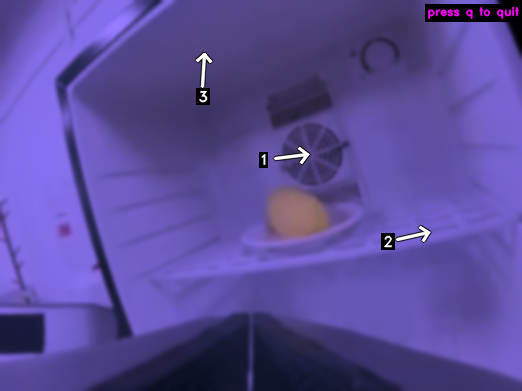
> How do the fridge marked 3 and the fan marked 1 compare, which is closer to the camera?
the fridge
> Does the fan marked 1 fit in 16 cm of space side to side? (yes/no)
yes
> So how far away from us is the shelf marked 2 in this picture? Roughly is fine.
19 cm
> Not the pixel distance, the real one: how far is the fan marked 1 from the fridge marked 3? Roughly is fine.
18 cm
